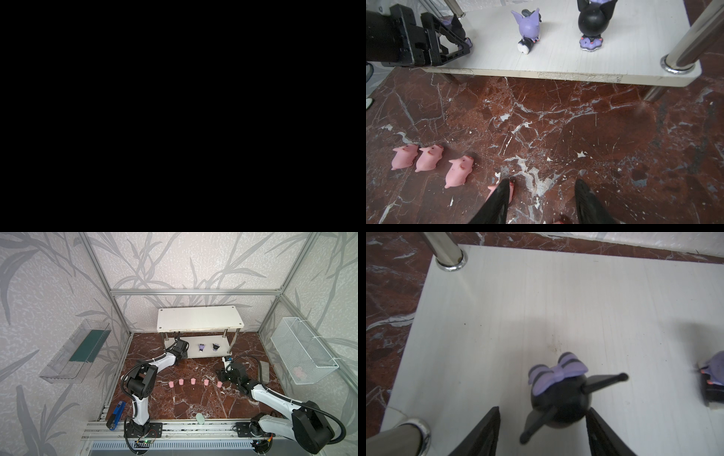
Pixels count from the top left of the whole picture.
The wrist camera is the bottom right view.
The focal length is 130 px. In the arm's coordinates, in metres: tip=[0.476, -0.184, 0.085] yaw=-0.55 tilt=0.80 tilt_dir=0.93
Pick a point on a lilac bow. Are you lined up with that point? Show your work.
Lilac bow: at (558, 373)
Where the gripper would land if lowered vertically: (544, 414)
Gap right in the image ~ 0.003 m
Gap up in the image ~ 0.023 m
Image right, in the arm's axes = (cos(yaw), sin(yaw)) = (cos(-0.55), sin(-0.55)) = (0.853, -0.523)
Image up, in the arm's axes = (-sin(yaw), cos(yaw)) = (0.523, 0.853)
Move = gap right * image right + gap up * image up = 0.003 * (0.853, -0.523) + 0.023 * (0.523, 0.853) = (0.015, 0.018) m
Target = tip + move = (0.476, -0.184) + (0.015, 0.018) = (0.491, -0.166) m
Length of the move = sqrt(0.015**2 + 0.018**2) = 0.023 m
Lined up (within 0.02 m)? 0.023 >= 0.02, so no
